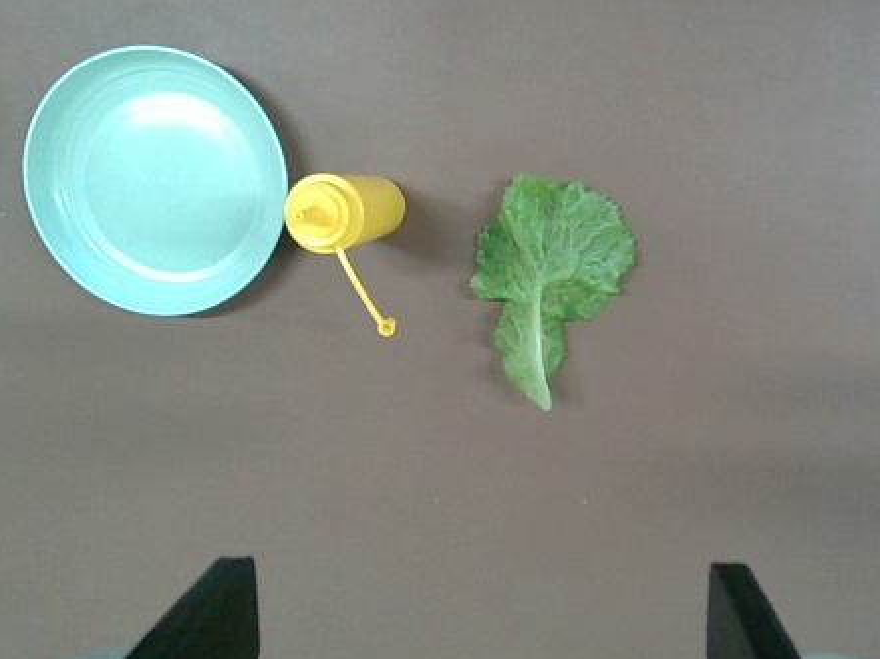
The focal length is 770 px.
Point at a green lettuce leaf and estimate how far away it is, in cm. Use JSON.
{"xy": [557, 253], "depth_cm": 57.9}
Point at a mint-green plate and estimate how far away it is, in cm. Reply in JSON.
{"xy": [153, 157], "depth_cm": 58.2}
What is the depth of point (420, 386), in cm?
61.7
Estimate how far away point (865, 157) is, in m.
0.58
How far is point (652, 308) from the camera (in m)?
0.60
